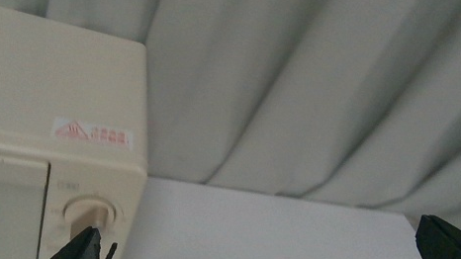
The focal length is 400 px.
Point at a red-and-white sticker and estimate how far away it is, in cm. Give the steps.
Pixel: (66, 129)
Opposite edges: (53, 127), (132, 140)
Size in the image = √((132 − 53)² + (140 − 127)²) = 80 px
Actual size ≈ 5.3 cm
Depth = focal length × actual size / size in the image = 400 × 5.3 / 80 = 26.5 cm
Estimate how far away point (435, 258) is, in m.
0.093
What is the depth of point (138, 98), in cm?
32.6
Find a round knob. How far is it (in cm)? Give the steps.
Pixel: (84, 213)
Opposite edges: (66, 219), (115, 212)
Size in the image = √((115 − 66)² + (219 − 212)²) = 49 px
Actual size ≈ 3.5 cm
Depth = focal length × actual size / size in the image = 400 × 3.5 / 49 = 28.6 cm
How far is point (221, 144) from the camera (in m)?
0.524
